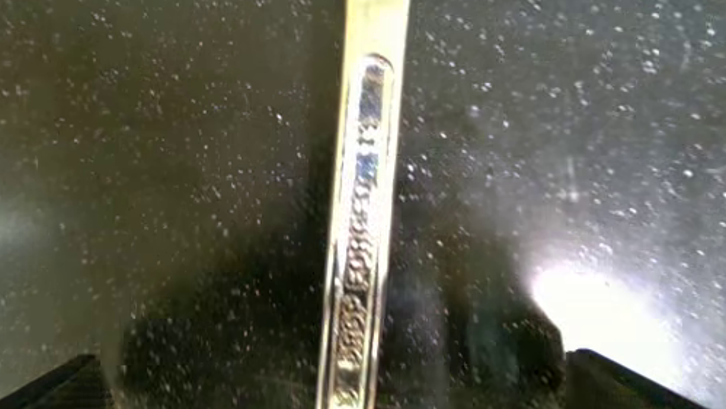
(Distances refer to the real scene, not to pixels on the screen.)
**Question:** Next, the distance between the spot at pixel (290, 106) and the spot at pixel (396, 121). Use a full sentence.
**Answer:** The segment joining the spot at pixel (290, 106) and the spot at pixel (396, 121) has a length of 2.3 cm.

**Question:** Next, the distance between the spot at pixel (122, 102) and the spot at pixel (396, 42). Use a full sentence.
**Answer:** The segment joining the spot at pixel (122, 102) and the spot at pixel (396, 42) has a length of 6.2 cm.

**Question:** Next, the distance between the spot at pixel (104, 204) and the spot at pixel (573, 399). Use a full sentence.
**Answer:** The segment joining the spot at pixel (104, 204) and the spot at pixel (573, 399) has a length of 10.6 cm.

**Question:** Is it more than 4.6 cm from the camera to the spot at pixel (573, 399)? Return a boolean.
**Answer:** true

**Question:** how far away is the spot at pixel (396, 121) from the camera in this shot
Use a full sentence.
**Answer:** The distance between the lens and the spot at pixel (396, 121) is 10.2 cm.

